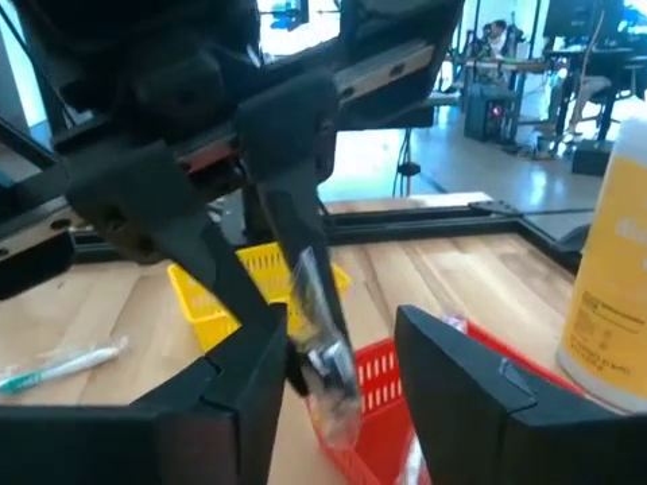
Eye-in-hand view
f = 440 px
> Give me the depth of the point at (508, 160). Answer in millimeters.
Its depth is about 3993 millimeters.
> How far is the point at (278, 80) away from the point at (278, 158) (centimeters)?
Close to 3.0 centimeters.
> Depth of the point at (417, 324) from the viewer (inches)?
I'd say 3.6 inches.
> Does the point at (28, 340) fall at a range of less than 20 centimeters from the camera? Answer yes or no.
No.
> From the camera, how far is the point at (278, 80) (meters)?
It's roughly 0.140 meters from the lens.
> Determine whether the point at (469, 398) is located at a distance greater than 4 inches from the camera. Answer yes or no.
No.
